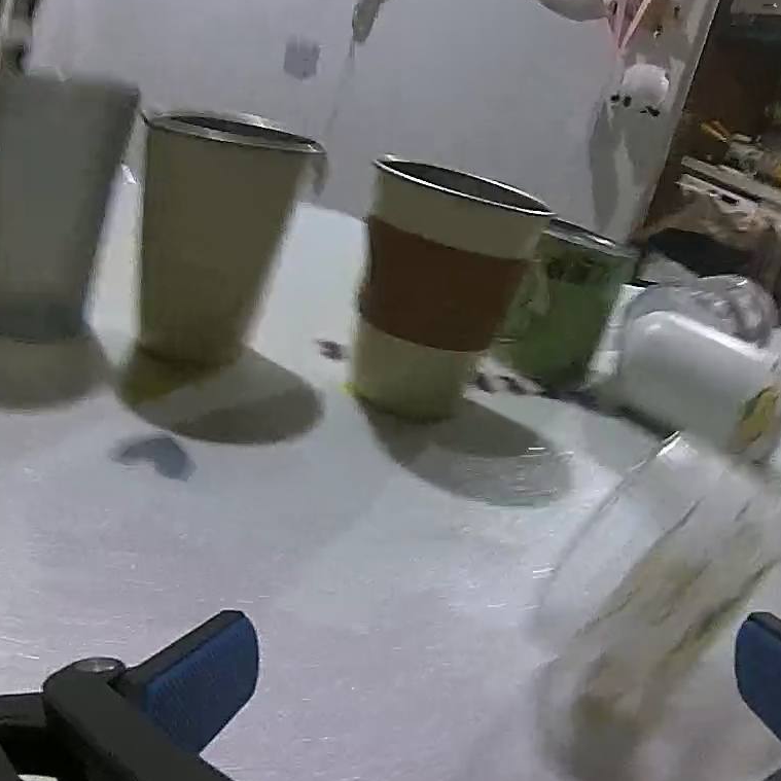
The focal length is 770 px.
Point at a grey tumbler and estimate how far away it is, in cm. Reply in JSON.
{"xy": [50, 143], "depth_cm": 25.5}
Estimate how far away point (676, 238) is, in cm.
140.1
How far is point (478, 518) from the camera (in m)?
0.29
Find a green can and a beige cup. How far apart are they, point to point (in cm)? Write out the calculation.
Green can: pixel (565, 300), depth ≈ 42.3 cm
Beige cup: pixel (451, 240), depth ≈ 30.1 cm
Offset in the image plane ≈ 5.6 cm
Depth offset = 42.3 − 30.1 = 12.2 cm
Straight-line distance = √(offset in the image plane² + depth offset²) = √(5.6² + 12.2²) = 13.4 cm
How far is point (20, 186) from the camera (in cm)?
25.9
